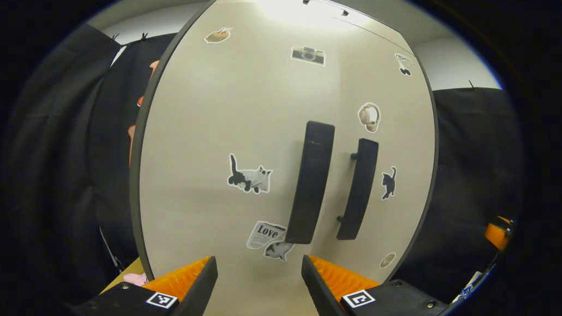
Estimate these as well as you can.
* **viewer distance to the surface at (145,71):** 61.3cm
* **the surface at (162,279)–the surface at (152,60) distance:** 110.3cm
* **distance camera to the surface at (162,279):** 6.7cm
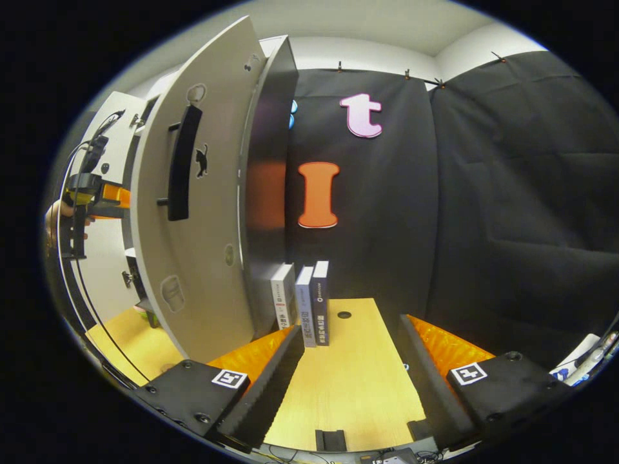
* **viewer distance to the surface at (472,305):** 61.5cm
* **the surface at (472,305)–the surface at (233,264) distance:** 90.0cm
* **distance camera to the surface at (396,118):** 79.5cm
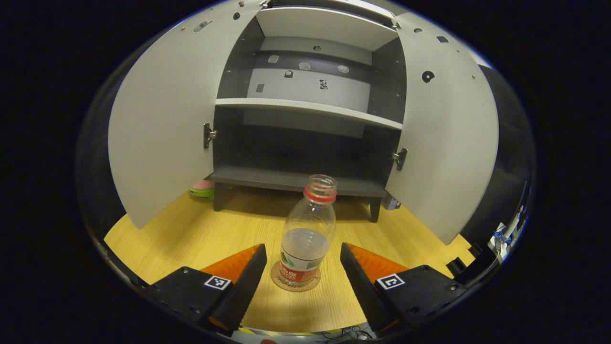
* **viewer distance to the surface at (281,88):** 50.2cm
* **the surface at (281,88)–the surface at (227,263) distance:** 61.9cm
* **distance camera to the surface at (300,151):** 57.3cm
